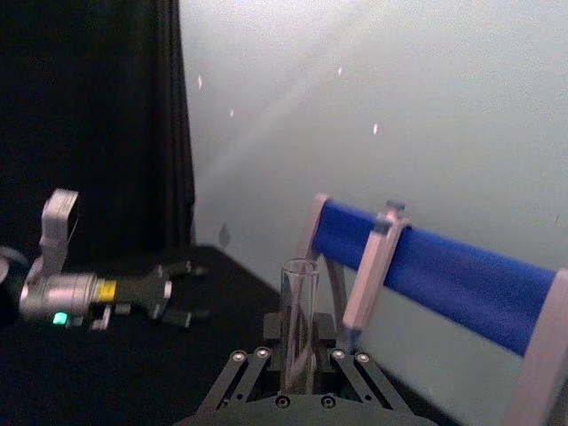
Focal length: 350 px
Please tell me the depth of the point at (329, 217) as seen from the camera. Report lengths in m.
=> 0.444 m.
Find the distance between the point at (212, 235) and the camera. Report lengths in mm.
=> 1015 mm.
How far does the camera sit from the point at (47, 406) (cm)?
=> 44.2 cm.
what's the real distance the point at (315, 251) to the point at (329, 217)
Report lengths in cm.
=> 5.4 cm.
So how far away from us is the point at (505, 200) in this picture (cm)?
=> 37.6 cm.
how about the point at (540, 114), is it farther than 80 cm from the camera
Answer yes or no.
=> No.
